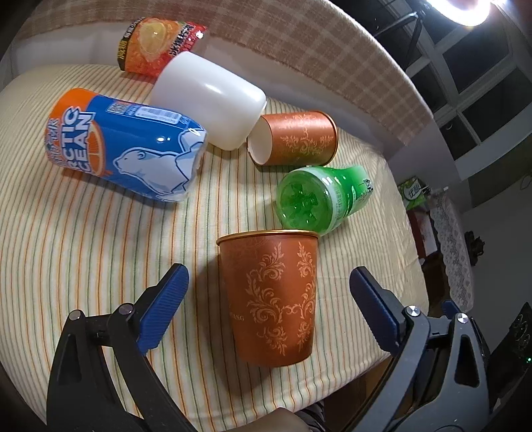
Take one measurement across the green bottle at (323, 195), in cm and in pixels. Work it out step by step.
Actual size ≈ 5.8 cm
Endpoints: (323, 167), (325, 233)
Size in pixels = sqrt((325 - 323)^2 + (233 - 167)^2) = 66 px
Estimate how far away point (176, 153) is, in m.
0.110
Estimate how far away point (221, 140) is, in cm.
17.3
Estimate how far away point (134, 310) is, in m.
0.064
